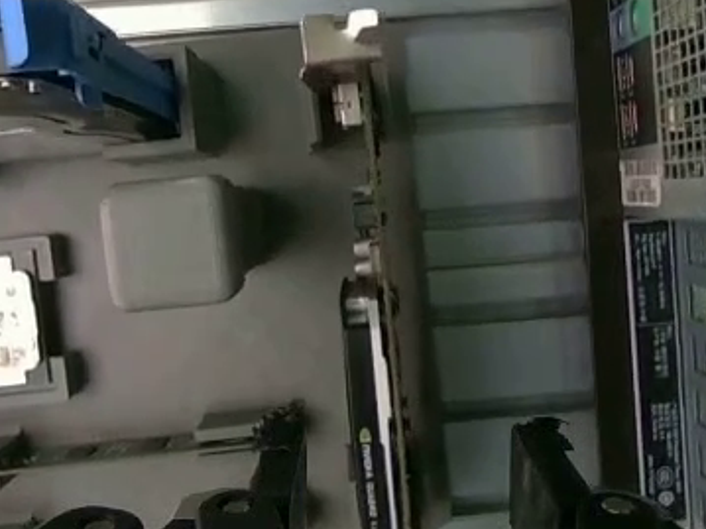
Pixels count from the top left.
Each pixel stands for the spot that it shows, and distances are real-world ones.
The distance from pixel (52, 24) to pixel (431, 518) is 9.6 inches.
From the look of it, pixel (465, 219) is 12.4 inches from the camera.
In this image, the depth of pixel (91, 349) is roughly 12.4 inches.
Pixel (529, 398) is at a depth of 12.7 inches.
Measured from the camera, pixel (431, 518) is 12.7 inches away.
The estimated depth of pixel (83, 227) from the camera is 12.2 inches.
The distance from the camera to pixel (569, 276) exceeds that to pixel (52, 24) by 6.3 inches.
